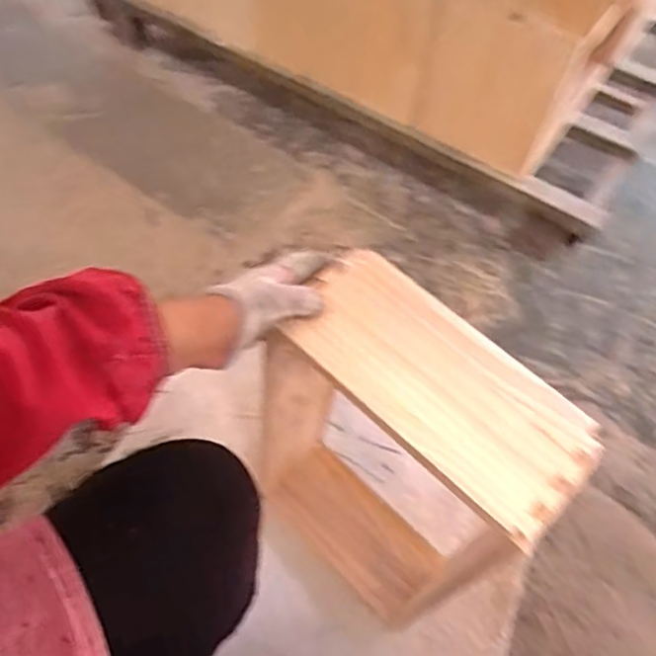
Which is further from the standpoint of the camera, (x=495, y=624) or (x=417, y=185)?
(x=417, y=185)

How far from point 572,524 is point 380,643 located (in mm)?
360

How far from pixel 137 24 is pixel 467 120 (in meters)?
0.83

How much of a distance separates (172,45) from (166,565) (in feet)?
4.29

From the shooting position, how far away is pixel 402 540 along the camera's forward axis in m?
0.89

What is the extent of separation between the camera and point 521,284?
1.16 m

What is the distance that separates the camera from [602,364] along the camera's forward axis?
3.550ft

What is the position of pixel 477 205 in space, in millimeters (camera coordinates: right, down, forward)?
(294, -240, 1234)

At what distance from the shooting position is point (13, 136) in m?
1.36

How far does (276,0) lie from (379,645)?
3.766 ft

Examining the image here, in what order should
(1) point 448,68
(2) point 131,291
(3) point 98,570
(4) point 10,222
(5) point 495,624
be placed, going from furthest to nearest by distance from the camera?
(4) point 10,222 → (1) point 448,68 → (5) point 495,624 → (3) point 98,570 → (2) point 131,291

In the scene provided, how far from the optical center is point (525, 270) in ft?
3.82

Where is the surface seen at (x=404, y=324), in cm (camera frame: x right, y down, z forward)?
(6.4, -0.3, 52.8)

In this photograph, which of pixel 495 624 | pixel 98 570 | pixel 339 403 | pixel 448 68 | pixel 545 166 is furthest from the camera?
pixel 545 166

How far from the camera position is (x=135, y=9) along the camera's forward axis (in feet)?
4.79

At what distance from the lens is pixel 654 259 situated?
127.5cm

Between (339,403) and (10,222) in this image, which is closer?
(339,403)

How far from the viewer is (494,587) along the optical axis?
842 millimetres

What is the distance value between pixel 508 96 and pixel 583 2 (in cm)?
18.3

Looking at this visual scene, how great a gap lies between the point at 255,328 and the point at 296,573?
0.49m

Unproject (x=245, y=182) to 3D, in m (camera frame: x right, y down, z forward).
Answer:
(-0.173, -0.305, 1.313)

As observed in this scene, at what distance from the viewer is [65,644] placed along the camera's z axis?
1.330ft
